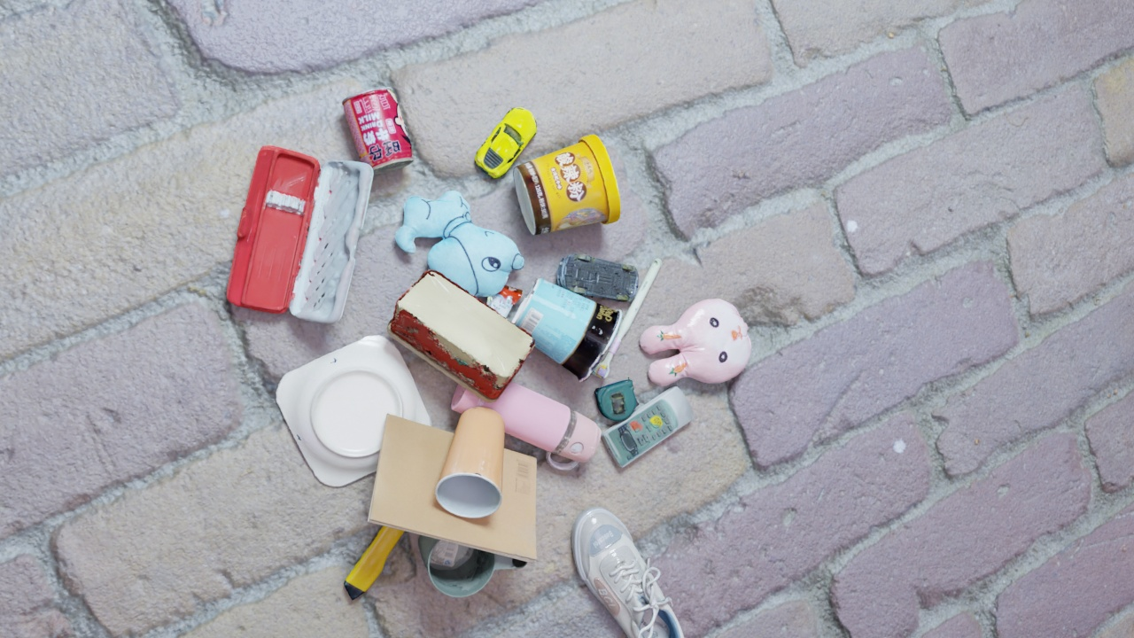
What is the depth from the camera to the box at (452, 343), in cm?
100.4
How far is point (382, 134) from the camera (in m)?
0.979
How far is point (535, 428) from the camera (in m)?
1.042
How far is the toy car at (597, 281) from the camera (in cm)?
111.8
